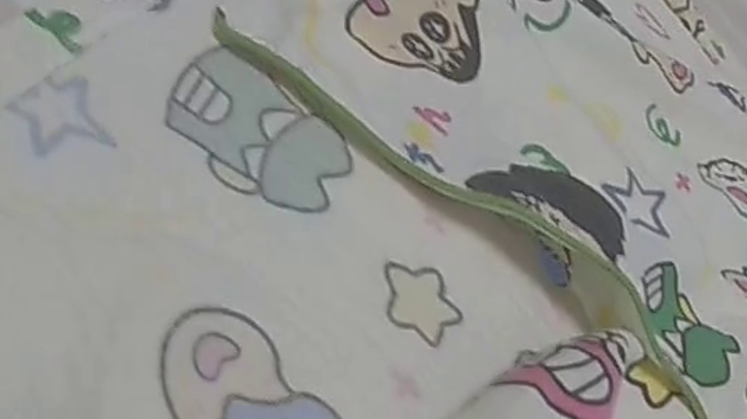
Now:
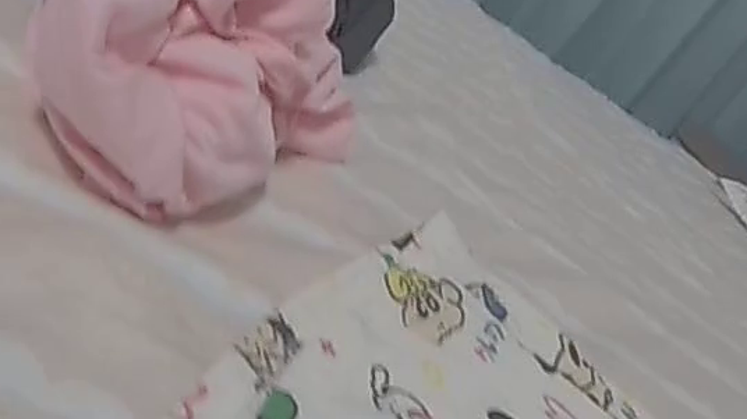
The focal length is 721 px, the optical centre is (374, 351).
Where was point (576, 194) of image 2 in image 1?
out of view
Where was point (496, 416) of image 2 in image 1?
out of view
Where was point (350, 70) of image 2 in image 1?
out of view
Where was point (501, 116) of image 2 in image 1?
out of view
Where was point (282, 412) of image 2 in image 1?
out of view
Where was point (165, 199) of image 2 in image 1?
out of view
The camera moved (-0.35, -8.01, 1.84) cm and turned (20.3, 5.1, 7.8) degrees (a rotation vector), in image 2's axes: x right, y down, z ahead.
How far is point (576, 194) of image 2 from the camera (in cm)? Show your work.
Same point in image 1: out of view, so can't triangulate
Depth by eye ~ 62.7 cm
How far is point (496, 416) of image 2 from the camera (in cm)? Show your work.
Same point in image 1: out of view, so can't triangulate
Depth by eye ~ 30.7 cm
